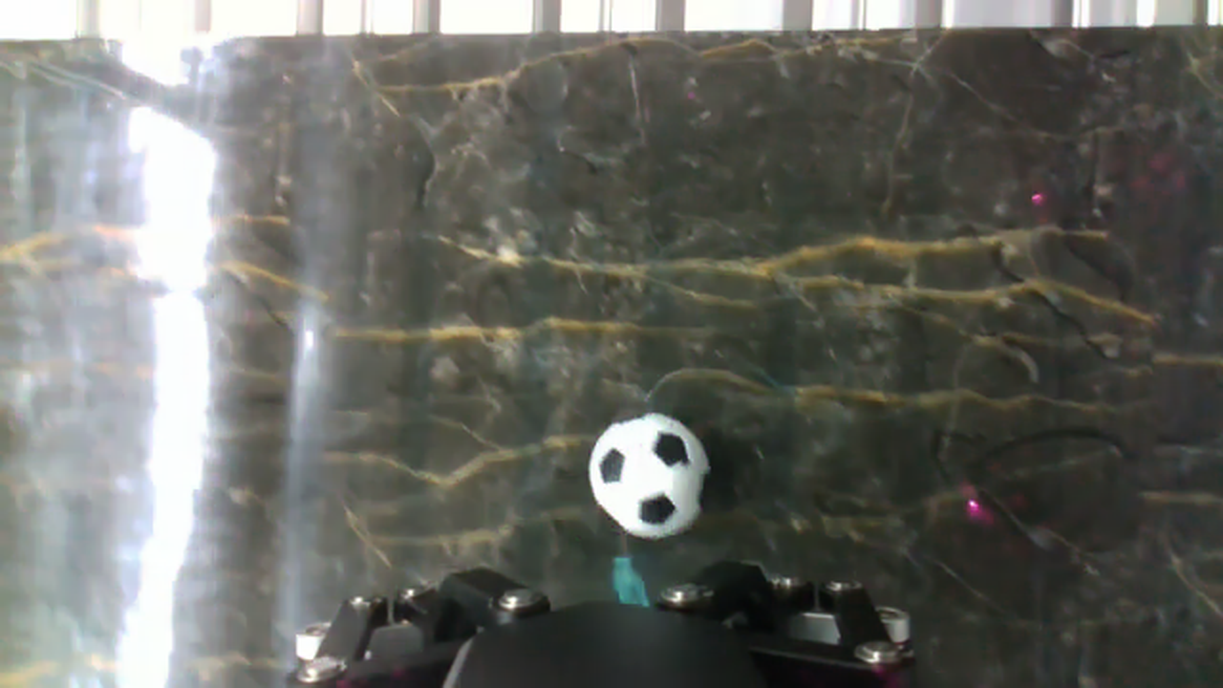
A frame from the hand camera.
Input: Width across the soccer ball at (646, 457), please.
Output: 3.4 cm
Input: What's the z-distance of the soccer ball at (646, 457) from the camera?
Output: 24.8 cm
